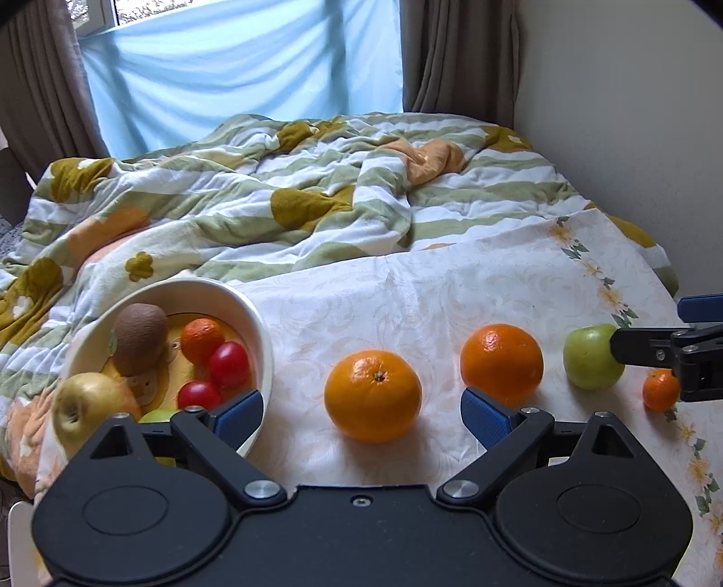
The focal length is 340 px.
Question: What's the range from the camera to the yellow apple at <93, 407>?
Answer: 6.1 inches.

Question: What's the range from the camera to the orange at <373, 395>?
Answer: 7.0 inches.

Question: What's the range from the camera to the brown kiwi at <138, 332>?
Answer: 8.4 inches.

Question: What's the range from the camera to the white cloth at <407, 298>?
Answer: 10.8 inches.

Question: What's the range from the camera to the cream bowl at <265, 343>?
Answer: 8.3 inches.

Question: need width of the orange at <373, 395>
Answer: 2.2 inches.

